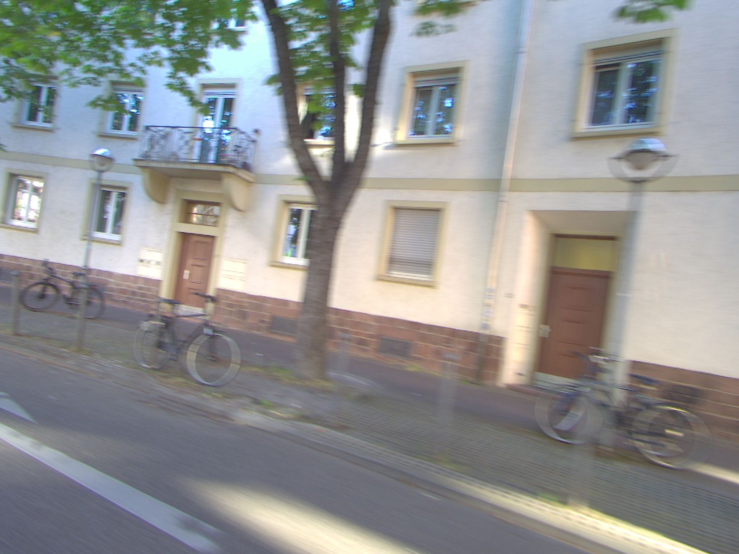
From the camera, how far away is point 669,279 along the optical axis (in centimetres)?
765

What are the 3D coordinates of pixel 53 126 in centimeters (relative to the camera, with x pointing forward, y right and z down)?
(1381, -958, -439)

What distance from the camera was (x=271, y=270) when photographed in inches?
457

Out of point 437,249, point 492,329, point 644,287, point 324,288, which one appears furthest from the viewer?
point 437,249

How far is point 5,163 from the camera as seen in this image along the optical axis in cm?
1401

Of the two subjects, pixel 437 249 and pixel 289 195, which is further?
pixel 289 195

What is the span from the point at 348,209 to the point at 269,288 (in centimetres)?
531

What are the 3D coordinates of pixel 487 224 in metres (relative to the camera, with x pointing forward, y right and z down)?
(9.39, 2.40, -1.03)

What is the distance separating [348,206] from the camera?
22.7 feet

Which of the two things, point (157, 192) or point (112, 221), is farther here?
point (112, 221)

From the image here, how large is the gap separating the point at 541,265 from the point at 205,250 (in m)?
8.75

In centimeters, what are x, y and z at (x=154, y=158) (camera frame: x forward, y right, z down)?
(1310, -616, -328)

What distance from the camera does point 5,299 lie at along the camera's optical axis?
11421 mm

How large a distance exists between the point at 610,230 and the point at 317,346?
19.3 ft

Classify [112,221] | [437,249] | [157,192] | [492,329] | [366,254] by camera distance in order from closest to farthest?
[492,329], [437,249], [366,254], [157,192], [112,221]

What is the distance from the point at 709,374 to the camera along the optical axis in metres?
7.16

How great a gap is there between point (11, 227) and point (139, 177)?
14.7 ft

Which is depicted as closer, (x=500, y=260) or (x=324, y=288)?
(x=324, y=288)

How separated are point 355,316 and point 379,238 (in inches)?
71.7

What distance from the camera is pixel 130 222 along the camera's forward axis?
13104 millimetres

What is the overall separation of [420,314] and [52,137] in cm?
1245

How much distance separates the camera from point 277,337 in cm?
1129

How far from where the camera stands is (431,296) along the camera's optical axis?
32.2ft
